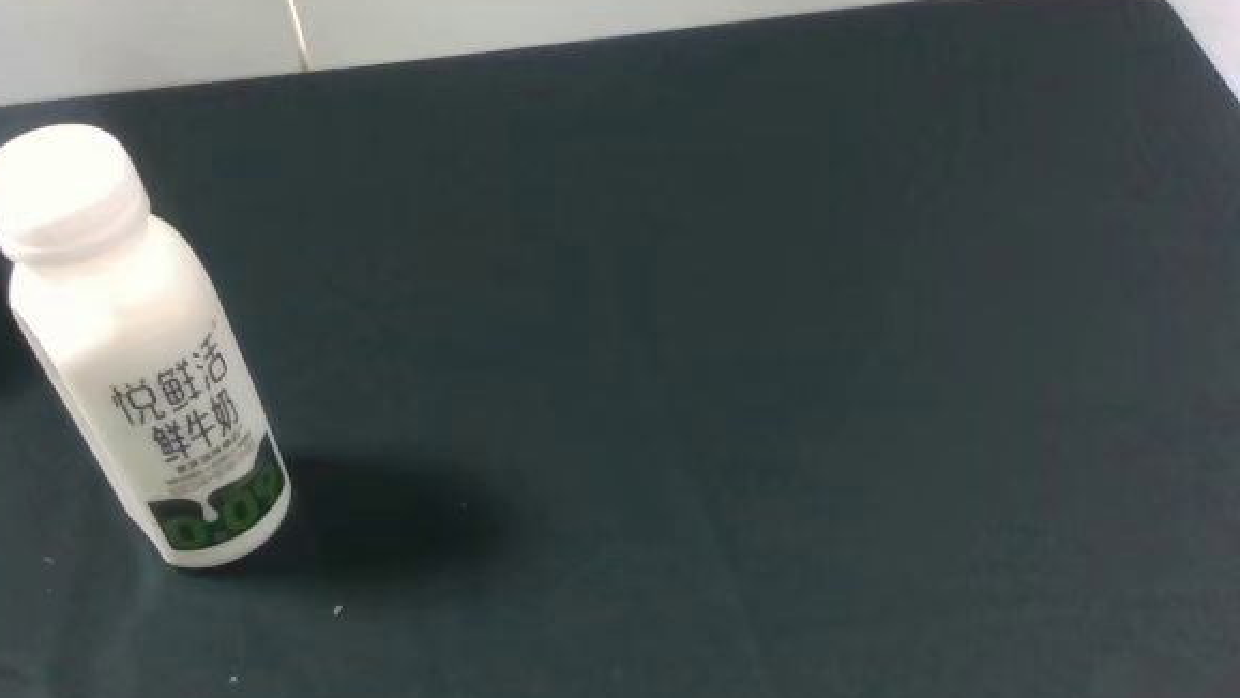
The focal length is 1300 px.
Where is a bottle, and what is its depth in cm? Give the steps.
Position in the image: (118, 313)
Opposite edges: (57, 388), (217, 297)
Size in the image = sqrt((217 - 57)**2 + (388 - 297)**2) = 184 px
Actual size ~ 5.3 cm
Distance = focal length * actual size / size in the image = 1300 * 5.3 / 184 = 37.4 cm
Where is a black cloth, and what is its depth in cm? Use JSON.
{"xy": [752, 390], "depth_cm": 49.8}
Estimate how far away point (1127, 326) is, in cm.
50.9
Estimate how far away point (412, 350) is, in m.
0.521
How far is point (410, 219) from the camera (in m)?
0.574
